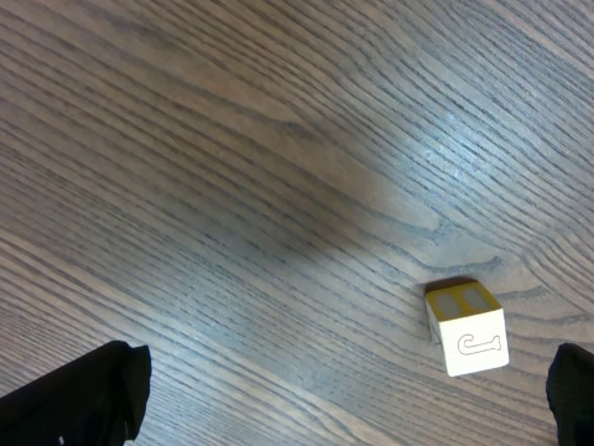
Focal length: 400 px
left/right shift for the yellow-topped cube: 0.060 m to the right
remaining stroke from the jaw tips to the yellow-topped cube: 0.072 m
